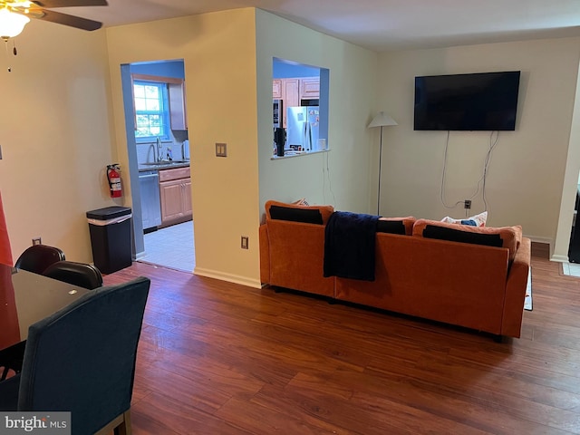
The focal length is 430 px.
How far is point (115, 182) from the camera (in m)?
4.473
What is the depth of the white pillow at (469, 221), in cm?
340.8
